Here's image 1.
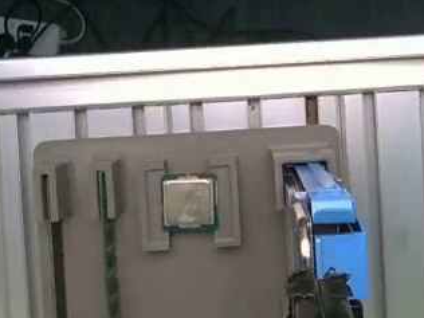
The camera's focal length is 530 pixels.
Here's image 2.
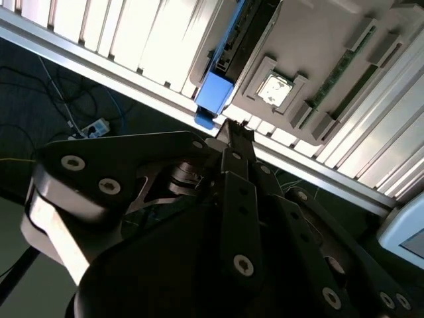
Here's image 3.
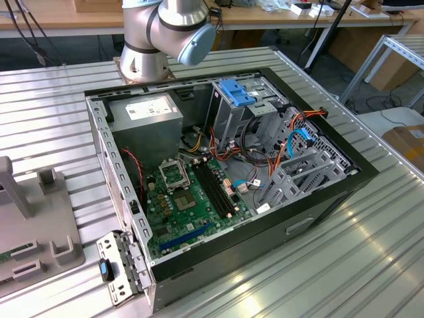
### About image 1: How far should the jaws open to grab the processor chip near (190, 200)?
around 3.3 cm

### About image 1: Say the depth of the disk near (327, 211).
around 20.5 cm

